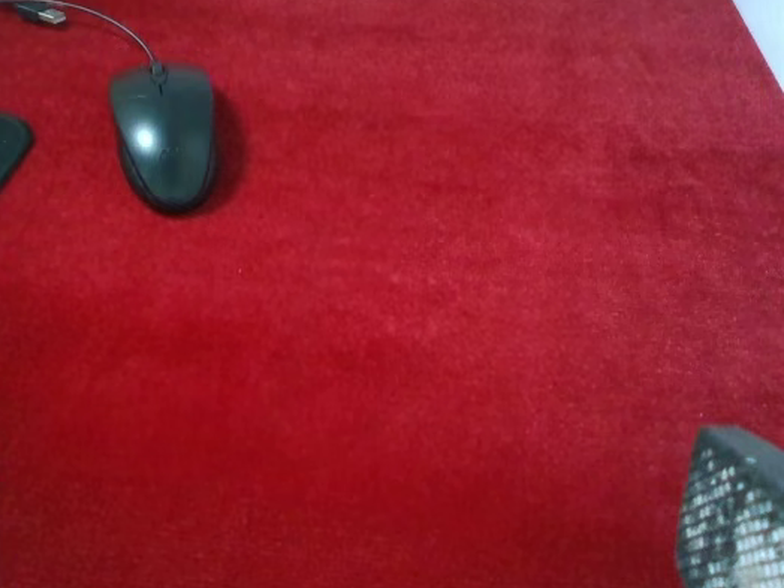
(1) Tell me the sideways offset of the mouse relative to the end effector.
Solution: Left by 6.8 centimetres
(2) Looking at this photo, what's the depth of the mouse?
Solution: Approximately 48.6 centimetres
